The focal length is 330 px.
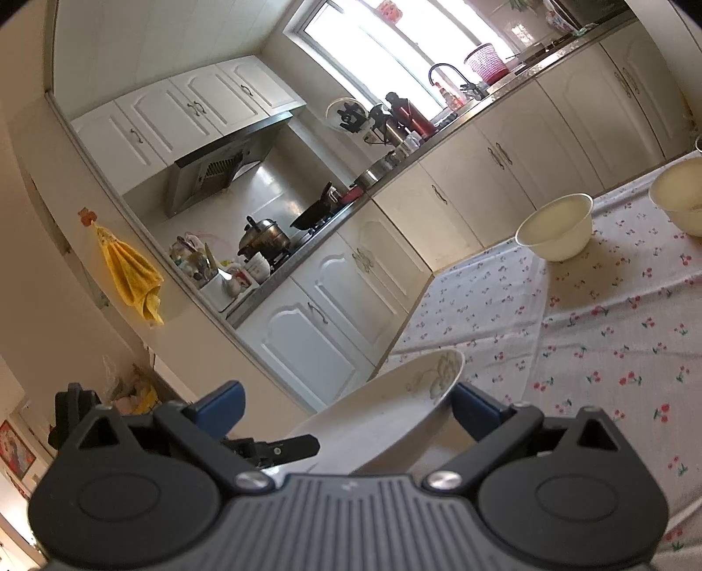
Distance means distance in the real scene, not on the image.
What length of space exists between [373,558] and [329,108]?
7.657 feet

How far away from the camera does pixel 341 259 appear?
5.122 ft

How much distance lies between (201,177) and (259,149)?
0.49 m

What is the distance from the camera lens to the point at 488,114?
1.17 metres

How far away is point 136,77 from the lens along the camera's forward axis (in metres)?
1.19

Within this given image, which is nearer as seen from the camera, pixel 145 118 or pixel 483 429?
pixel 483 429

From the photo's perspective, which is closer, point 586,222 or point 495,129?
point 586,222

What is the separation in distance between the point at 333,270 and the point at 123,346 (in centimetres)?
105.8

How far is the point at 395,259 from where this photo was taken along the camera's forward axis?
1.78 meters

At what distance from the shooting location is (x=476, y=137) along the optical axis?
4.183 feet

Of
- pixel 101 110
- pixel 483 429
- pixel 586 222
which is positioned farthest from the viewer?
pixel 101 110

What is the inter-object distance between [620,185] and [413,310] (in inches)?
49.32

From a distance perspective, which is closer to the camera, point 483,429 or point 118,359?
point 483,429

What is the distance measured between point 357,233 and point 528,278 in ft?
4.57

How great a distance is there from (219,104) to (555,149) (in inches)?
69.80

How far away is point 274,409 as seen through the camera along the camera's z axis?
0.96 metres

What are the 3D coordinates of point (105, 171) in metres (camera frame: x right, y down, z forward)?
(-1.117, -0.614, 1.099)

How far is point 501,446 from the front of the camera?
65mm

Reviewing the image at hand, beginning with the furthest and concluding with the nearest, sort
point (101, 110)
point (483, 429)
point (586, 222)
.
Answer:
point (101, 110) → point (586, 222) → point (483, 429)

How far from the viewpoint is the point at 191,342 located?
863 mm

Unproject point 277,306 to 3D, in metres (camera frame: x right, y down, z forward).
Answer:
(-0.294, 0.000, 1.305)

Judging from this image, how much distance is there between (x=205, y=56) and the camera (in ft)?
4.94

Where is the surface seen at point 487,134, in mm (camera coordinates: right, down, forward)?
(611, -769, 1239)
